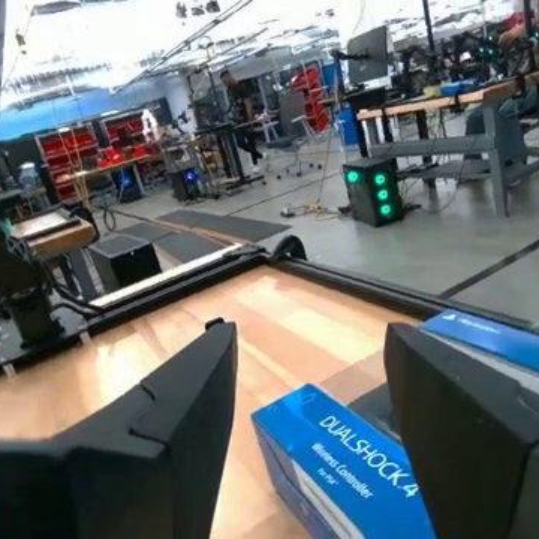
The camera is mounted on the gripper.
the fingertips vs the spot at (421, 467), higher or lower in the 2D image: higher
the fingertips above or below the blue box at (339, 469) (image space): above
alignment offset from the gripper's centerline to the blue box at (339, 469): 2.8 cm to the right, then 13.5 cm down
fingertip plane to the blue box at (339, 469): 10.6 cm
